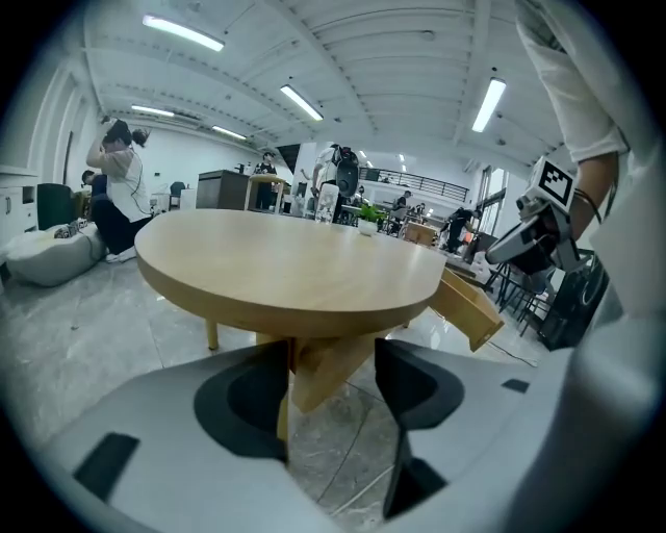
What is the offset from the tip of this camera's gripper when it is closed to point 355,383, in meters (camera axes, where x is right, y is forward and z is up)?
(0.071, 0.347, -0.354)

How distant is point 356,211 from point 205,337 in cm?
359.3

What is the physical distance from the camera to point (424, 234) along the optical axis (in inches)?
116.57

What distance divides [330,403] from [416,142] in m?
4.925

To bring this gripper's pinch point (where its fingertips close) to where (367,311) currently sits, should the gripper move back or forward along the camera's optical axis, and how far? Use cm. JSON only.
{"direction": "back", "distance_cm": 3.5}

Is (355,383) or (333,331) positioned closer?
(333,331)

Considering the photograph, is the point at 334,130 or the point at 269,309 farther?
the point at 334,130

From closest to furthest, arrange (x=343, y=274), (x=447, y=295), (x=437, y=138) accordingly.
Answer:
(x=343, y=274), (x=447, y=295), (x=437, y=138)

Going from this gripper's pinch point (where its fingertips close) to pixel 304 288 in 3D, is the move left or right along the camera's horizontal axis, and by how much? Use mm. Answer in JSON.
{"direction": "left", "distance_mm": 23}

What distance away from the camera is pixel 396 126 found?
8.928 ft

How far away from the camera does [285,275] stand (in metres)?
0.091

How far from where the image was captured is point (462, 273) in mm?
2614

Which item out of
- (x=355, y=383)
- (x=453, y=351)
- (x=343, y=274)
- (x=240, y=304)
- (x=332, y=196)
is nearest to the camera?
(x=240, y=304)

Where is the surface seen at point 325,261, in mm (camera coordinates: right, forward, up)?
(-6, 132, 2)

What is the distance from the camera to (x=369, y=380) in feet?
1.564

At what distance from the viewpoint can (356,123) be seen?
2.967 m

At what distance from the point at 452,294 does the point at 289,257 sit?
1.427ft

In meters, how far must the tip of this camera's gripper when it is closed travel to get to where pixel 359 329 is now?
0.038

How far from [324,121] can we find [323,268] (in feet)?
15.414

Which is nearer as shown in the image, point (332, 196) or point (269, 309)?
point (269, 309)

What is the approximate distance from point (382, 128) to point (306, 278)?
14.947 feet

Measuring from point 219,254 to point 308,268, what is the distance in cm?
6.4

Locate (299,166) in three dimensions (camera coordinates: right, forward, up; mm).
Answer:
(-1043, 4454, 3123)

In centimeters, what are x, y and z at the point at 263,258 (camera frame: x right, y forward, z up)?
(-4.9, 10.7, 0.4)

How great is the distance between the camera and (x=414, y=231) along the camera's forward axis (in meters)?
3.038

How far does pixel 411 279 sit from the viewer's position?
0.141 meters

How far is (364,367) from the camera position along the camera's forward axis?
52.8cm
